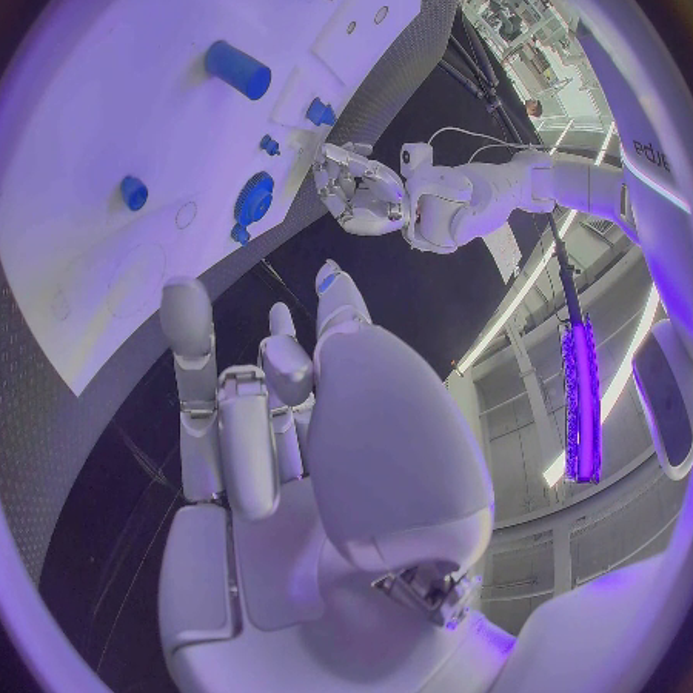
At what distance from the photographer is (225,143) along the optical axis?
0.122 m

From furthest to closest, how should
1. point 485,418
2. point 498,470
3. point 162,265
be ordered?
point 485,418, point 498,470, point 162,265

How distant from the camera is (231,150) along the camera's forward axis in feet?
0.439

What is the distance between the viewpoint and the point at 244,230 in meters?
0.231

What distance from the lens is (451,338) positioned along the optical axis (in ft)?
3.656

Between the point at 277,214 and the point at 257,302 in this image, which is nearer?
the point at 277,214

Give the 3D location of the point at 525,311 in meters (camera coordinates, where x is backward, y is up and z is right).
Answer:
(-2.284, 0.397, 2.533)

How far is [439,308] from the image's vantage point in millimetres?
1075

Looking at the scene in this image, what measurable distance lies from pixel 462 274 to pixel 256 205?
1.116m

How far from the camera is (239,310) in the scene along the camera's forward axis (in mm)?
780

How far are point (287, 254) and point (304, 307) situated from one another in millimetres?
233

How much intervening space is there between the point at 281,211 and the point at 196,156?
25.5 centimetres

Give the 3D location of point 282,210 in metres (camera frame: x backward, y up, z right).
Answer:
(-0.345, 0.204, -0.118)

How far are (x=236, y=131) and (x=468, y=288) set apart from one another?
1.206 m

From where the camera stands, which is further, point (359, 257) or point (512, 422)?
point (512, 422)

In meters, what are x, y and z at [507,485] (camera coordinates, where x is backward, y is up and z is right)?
(-1.872, -1.348, 1.975)

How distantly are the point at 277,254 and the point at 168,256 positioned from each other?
900 millimetres

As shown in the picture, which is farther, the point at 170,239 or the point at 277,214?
the point at 277,214

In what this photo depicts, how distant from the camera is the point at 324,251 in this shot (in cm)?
100.3

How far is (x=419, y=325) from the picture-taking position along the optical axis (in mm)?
1105

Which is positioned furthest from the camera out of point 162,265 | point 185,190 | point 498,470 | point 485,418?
point 485,418

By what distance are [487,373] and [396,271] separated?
8.941 feet

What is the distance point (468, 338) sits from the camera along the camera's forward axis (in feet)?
3.642
